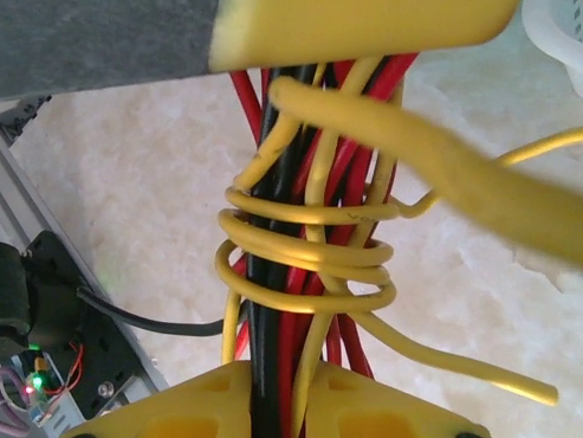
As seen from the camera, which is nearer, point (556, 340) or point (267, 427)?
point (267, 427)

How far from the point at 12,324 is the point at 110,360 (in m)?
0.104

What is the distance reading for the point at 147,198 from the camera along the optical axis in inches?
18.14

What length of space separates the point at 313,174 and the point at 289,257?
1.3cm

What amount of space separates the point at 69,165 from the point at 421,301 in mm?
403

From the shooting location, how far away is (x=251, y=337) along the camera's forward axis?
7.6 centimetres

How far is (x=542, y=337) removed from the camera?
0.315 meters

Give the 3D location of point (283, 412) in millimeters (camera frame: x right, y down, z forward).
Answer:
(-1, 30, 72)

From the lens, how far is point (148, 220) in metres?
0.453

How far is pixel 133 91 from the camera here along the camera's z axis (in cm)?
50.7

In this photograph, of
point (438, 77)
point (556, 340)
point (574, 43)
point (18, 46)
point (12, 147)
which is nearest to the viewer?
point (18, 46)

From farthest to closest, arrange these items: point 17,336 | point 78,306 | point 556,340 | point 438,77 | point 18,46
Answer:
point 78,306
point 438,77
point 17,336
point 556,340
point 18,46

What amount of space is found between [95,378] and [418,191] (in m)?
0.329

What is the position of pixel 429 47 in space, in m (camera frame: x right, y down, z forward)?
(0.018, -0.022, 0.060)

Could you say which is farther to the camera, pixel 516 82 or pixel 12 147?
pixel 12 147

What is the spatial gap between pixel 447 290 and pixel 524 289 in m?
0.050

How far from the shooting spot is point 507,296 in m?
0.329

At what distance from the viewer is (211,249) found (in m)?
0.420

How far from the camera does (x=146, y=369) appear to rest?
0.413 meters

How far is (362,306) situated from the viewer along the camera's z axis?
77 millimetres

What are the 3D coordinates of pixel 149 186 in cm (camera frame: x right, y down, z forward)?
(-14.4, -3.3, 46.4)

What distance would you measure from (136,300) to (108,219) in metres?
0.095

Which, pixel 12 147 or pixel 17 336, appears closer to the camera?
pixel 17 336
